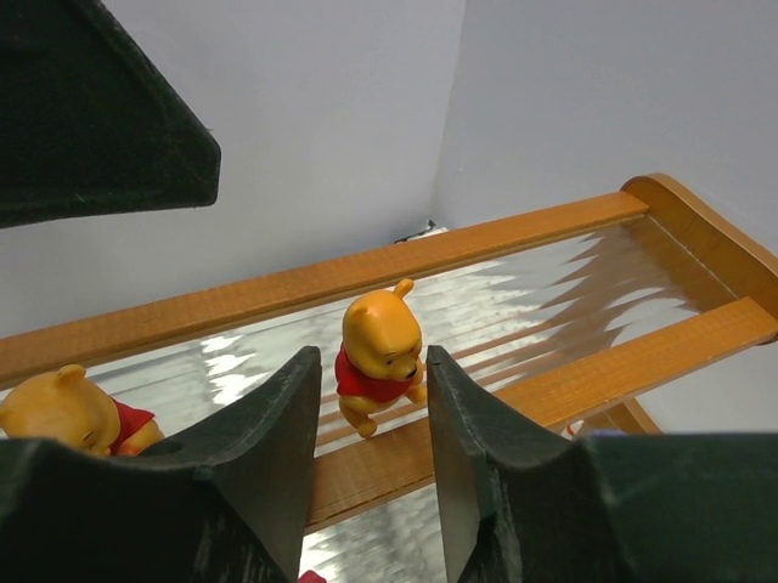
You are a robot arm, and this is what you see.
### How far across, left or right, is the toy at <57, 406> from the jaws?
Left 7.4 centimetres.

